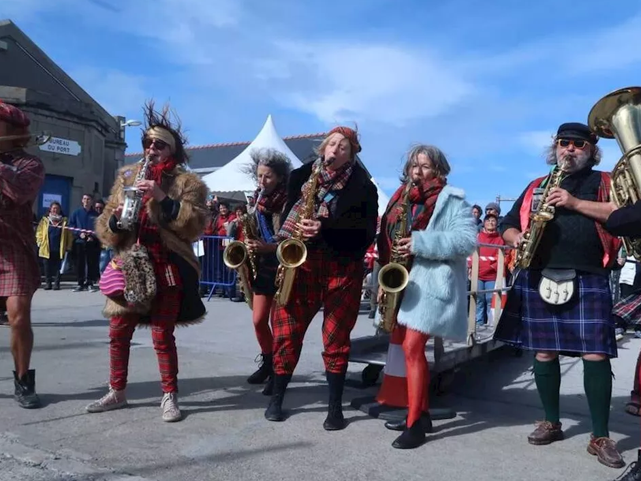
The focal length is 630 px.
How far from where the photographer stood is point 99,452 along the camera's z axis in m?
3.30

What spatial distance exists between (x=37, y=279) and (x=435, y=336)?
105 inches

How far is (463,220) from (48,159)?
14157mm

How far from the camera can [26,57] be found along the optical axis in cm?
1818

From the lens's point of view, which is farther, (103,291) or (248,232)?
(248,232)

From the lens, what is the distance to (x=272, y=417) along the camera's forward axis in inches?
158

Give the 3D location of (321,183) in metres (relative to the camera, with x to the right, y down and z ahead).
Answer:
(0.00, -0.37, 4.05)

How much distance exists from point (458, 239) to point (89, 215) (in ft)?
33.4

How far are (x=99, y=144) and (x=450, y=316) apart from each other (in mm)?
15703

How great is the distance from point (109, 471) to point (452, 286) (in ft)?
7.04

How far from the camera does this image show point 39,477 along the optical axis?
2891 millimetres

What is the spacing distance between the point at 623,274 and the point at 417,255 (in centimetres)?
701

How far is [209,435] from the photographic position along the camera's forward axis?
146 inches

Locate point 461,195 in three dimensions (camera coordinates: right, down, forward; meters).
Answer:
(0.87, -0.28, 3.87)

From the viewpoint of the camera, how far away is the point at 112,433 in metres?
3.62

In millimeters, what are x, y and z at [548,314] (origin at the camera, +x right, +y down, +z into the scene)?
(1362, 441, 3729)

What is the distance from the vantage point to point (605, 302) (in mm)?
3625

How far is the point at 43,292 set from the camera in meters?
11.6

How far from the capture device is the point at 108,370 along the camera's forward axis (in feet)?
17.4

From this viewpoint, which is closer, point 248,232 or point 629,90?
point 629,90

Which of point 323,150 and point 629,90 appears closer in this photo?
point 629,90

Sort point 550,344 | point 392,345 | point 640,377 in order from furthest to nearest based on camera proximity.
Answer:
point 392,345 → point 550,344 → point 640,377

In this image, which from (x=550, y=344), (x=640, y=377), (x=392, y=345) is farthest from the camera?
(x=392, y=345)
